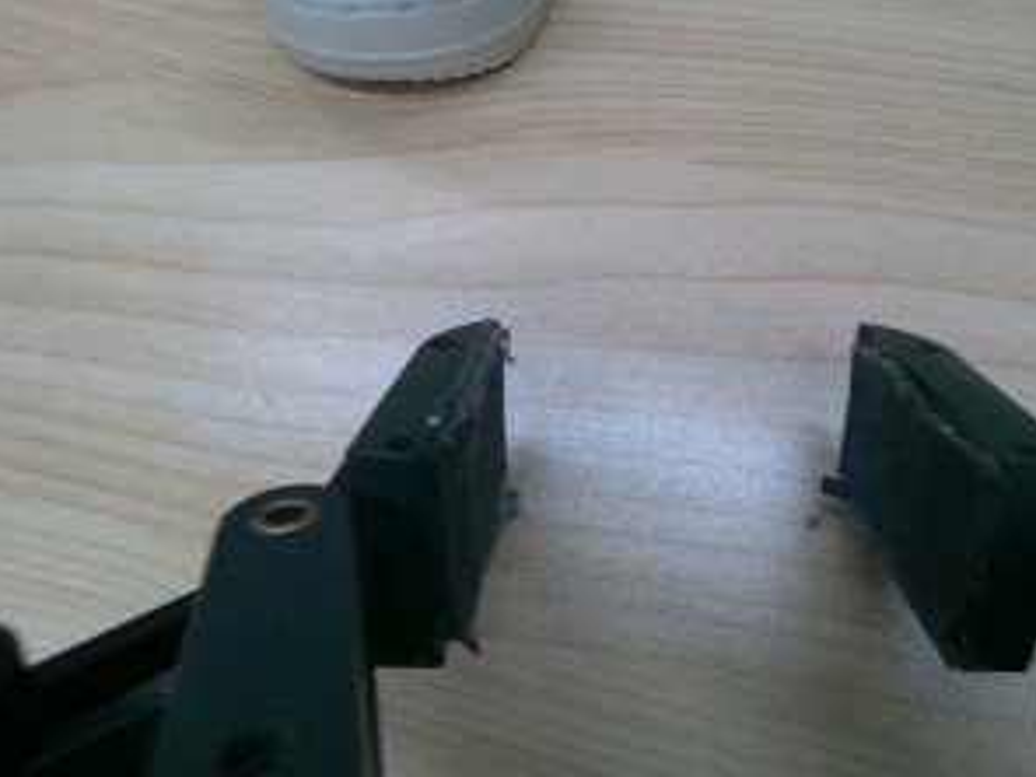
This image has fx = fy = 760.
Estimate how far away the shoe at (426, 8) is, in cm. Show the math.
Actual size ~ 5.0 cm
Edges: (264, 8), (544, 8)
Size in the image = 544 - 264 = 280 px
Depth = focal length * actual size / size in the image = 760 * 5.0 / 280 = 13.6 cm
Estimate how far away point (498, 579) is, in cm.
10.3
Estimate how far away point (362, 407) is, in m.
0.115
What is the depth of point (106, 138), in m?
0.144
